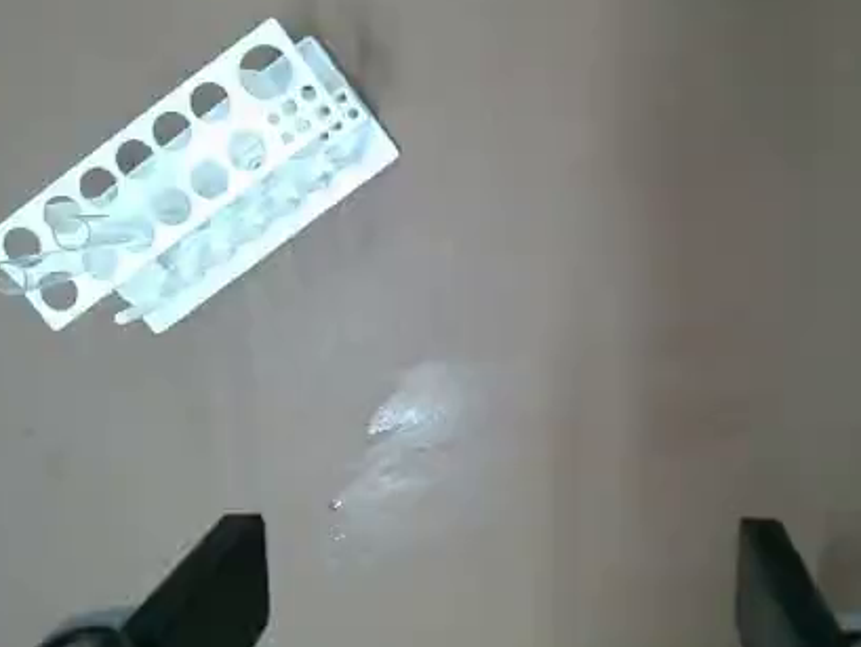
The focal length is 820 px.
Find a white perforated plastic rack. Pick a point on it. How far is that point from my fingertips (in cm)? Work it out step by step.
Where the fingertips would meet: pixel (507, 532), depth ≈ 15.6 cm
White perforated plastic rack: pixel (264, 138), depth ≈ 47.2 cm
Forward = object depth - fingertip depth = 47.2 - 15.6 = 31.6 cm
Right of the fingertips ≈ -15.8 cm
Down from the fingertips ≈ -12.5 cm
Distance = sqrt(forward^2 + right^2 + down^2) = sqrt(31.6^2 + (-15.8)^2 + (-12.5)^2) = 37.5 cm
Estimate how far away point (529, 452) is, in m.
0.609
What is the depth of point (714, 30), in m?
0.559
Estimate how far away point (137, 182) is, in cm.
47.6
